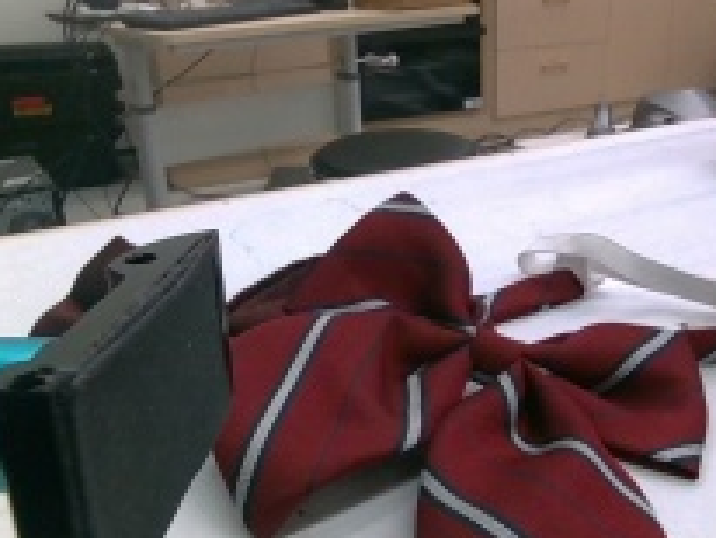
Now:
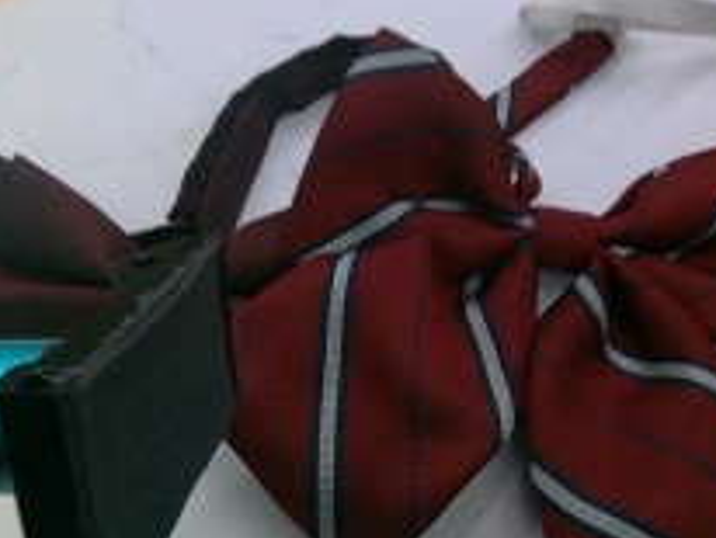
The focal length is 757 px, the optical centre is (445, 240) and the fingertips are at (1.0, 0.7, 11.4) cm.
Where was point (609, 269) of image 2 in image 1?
[528, 374]
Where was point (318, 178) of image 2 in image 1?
[324, 265]
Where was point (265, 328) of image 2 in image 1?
[251, 347]
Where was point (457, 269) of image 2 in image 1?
[409, 347]
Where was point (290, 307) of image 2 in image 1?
[275, 336]
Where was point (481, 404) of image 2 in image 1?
[396, 421]
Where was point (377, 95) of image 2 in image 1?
[386, 225]
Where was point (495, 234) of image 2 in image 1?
[445, 332]
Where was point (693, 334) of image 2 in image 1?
[585, 427]
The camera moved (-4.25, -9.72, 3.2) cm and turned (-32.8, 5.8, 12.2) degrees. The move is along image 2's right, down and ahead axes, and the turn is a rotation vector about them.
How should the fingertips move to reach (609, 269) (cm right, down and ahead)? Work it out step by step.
Match in image 1: (528, 374)
Lens distortion: small
With the camera's turn undone = (528, 374) rotated by (32.8, -5.8, -12.2) degrees = (431, -88)
Parallax in y = -88 − 269 = -357 px
Pixels from centre = -88 − 240 = -328 px
Depth = (focal length × move down − pixels from centre × move ahead) ÷ parallax = (757 × (-9.72) − (-328) × 3.2) ÷ (-357) = (-7358.04 − (-1049.6)) ÷ (-357) = -6308.44 ÷ (-357) = 17.7 cm
Right of the camera = (x − centre x) × depth ÷ focal length = (609 − 445) × 17.7 ÷ 757 = 3.8 cm
Down from the camera = (y − centre y) × depth ÷ focal length = (269 − 240) × 17.7 ÷ 757 = 0.7 cm
Offset = (right, down, depth) − fingertips = (3.8, 0.7, 17.7) − (1.0, 0.7, 11.4) = (2.8, 0.0, 6.3) cm
Between the fingers? no
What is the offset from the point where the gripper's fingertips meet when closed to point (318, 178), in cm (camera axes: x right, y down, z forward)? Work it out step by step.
Match in image 1: (324, 265)
Lens distortion: small
With the camera's turn undone = (324, 265) rotated by (32.8, -5.8, -12.2) degrees = (174, -173)
Parallax in y = -173 − 178 = -351 px
Pixels from centre = -173 − 240 = -413 px
Depth = (focal length × move down − pixels from centre × move ahead) ÷ parallax = (757 × (-9.72) − (-413) × 3.2) ÷ (-351) = (-7358.04 − (-1321.6)) ÷ (-351) = -6036.44 ÷ (-351) = 17.2 cm
Right of the camera = (x − centre x) × depth ÷ focal length = (318 − 445) × 17.2 ÷ 757 = -2.9 cm
Down from the camera = (y − centre y) × depth ÷ focal length = (178 − 240) × 17.2 ÷ 757 = -1.4 cm
Offset = (right, down, depth) − fingertips = (-2.9, -1.4, 17.2) − (1.0, 0.7, 11.4) = (-3.9, -2.1, 5.8) cm
Between the fingers? no
